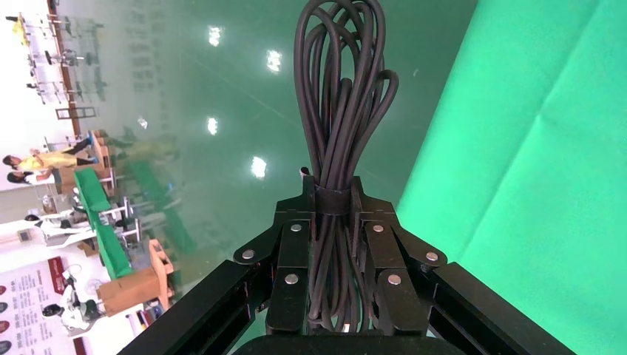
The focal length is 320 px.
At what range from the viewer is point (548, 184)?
342 mm

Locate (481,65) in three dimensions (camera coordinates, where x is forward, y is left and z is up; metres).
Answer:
(0.365, -0.191, 0.132)

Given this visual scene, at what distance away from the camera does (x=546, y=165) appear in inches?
13.39

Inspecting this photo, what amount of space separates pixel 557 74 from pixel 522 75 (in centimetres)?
3.1

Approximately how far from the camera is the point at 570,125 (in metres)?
0.318

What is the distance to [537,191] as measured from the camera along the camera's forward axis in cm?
35.1

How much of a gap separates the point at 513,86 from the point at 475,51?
0.059m

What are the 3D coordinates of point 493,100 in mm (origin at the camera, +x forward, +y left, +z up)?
(364, -204, 92)

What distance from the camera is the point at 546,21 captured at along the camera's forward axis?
31.4cm

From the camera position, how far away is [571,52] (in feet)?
1.003

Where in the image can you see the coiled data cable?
(342, 112)

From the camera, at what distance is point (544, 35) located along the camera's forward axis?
1.042ft

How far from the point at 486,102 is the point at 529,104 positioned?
44 millimetres

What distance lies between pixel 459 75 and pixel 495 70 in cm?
4.0

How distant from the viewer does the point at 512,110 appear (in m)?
0.352
